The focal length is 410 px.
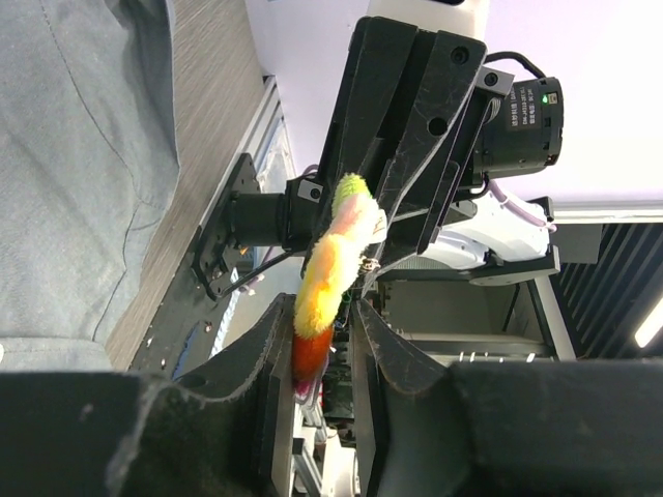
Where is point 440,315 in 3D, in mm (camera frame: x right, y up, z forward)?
(1506, -899, 5653)

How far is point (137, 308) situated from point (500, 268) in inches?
16.01

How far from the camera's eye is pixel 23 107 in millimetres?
210

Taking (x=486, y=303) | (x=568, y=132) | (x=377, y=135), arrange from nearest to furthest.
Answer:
1. (x=377, y=135)
2. (x=568, y=132)
3. (x=486, y=303)

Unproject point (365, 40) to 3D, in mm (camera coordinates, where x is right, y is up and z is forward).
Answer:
(14, 92, 178)

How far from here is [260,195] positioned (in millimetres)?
466

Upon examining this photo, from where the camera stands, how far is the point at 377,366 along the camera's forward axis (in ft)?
0.260

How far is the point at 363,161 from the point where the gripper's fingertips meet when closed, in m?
0.059

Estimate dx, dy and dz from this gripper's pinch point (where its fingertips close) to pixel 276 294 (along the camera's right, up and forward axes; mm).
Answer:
(-91, -55, 534)

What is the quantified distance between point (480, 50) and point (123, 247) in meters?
0.256

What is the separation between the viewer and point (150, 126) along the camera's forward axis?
31.4 centimetres

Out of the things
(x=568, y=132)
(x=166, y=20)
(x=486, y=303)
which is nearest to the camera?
(x=166, y=20)

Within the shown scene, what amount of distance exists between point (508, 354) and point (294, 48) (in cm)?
444.2

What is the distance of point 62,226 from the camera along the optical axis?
0.769 ft

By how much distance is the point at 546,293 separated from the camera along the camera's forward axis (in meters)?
4.411

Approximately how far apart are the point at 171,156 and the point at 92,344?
154 mm

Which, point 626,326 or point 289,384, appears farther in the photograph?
point 626,326

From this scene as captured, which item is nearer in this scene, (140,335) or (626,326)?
(140,335)

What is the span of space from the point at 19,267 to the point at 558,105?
1.046 ft

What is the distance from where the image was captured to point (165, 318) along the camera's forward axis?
35.0cm

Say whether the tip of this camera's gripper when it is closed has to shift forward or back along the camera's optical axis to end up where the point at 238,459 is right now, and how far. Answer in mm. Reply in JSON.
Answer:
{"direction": "back", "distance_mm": 90}

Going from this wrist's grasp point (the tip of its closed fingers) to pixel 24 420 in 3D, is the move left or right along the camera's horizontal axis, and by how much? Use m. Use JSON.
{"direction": "left", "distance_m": 0.021}

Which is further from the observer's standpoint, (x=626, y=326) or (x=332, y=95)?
(x=626, y=326)

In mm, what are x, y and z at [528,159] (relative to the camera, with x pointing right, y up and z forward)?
(129, 60, 265)

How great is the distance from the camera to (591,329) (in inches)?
155.08

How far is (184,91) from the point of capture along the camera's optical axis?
0.382 metres

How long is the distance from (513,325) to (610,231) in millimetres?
2210
